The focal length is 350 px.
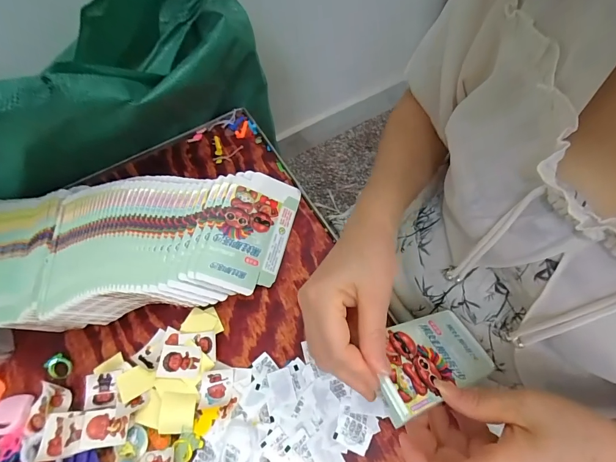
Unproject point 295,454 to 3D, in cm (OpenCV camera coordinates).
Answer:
(-1.1, 20.3, 31.6)

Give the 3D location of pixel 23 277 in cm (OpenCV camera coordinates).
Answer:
(-26.6, 4.3, 33.3)

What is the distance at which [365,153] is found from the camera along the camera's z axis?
120.8 centimetres

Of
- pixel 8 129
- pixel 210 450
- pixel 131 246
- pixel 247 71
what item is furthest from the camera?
pixel 247 71

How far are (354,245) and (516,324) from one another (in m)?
0.176

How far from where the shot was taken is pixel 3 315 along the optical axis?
316 mm

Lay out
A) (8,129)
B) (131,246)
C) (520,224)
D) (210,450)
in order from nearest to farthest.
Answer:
(520,224) < (8,129) < (210,450) < (131,246)

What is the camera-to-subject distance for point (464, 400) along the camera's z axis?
25.4 centimetres

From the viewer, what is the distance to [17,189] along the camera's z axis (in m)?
0.390

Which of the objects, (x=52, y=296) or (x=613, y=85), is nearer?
(x=613, y=85)

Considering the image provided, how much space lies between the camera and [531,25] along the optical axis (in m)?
0.208

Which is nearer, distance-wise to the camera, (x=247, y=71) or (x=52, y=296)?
(x=52, y=296)

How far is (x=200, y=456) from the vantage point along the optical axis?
32.3cm

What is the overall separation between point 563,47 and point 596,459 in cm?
25.1

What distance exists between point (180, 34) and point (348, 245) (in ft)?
1.048

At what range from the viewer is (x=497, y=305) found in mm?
326

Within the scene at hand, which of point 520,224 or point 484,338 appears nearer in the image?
point 520,224

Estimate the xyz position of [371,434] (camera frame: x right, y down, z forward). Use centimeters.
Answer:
(5.9, 18.8, 31.9)

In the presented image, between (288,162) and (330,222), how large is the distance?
732mm

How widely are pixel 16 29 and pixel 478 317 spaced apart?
83.5 cm

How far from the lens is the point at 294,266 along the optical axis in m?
0.399

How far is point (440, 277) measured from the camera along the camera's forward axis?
36.5 cm

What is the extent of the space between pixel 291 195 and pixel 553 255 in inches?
11.19
